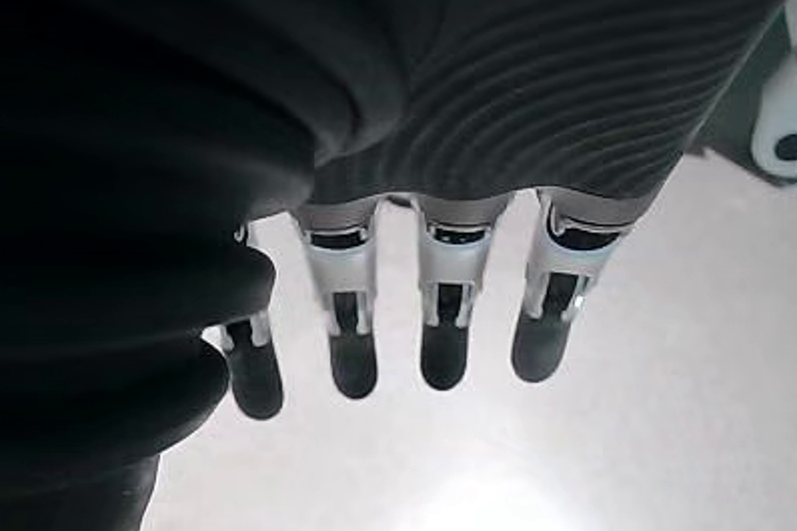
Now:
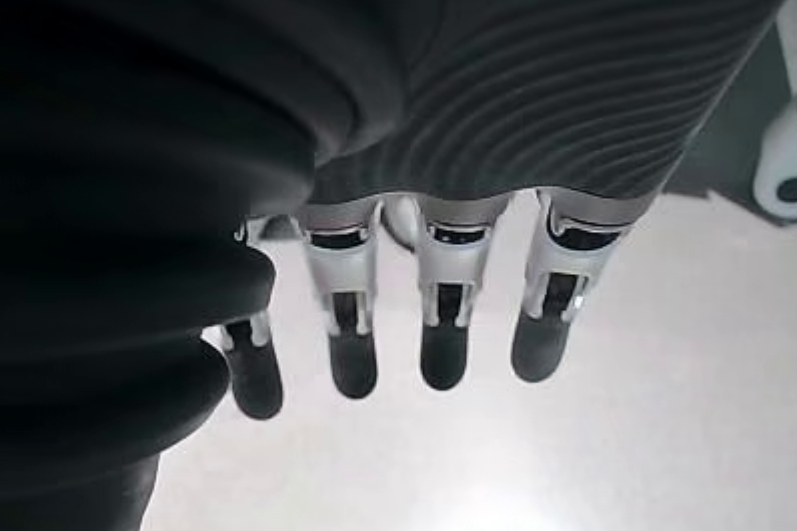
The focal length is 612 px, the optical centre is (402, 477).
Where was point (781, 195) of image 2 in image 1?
[779, 153]
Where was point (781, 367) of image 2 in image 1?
[776, 331]
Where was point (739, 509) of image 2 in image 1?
[731, 475]
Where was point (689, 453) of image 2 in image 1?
[681, 419]
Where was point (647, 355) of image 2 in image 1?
[640, 319]
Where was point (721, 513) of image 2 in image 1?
[712, 479]
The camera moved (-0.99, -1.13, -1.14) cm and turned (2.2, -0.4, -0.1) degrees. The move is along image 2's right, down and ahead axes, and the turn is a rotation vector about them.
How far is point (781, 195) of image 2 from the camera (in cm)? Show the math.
Match in image 1: (779, 153)
Lens distortion: small
With the camera's turn undone = (779, 153) rotated by (-2.2, 0.4, 0.1) degrees = (778, 182)
Parallax in y = 182 - 195 = -13 px
Pixels from centre = 182 - 477 = -295 px
Depth = (focal length * move down - pixels from centre * move ahead) / parallax = (612 * (-1.13) - (-295) * (-1.14)) / (-13) = (-691.56 - 336.3) / (-13) = -1027.86 / (-13) = 79.1 cm
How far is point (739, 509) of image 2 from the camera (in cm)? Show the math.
Match in image 1: (731, 475)
Lens distortion: small
With the camera's turn undone = (731, 475) rotated by (-2.2, 0.4, 0.1) degrees = (737, 499)
Parallax in y = 499 - 509 = -10 px
Pixels from centre = 499 - 477 = 22 px
Depth = (focal length * move down - pixels from centre * move ahead) / parallax = (612 * (-1.13) - 22 * (-1.14)) / (-10) = (-691.56 - (-25.08)) / (-10) = -666.48 / (-10) = 66.6 cm
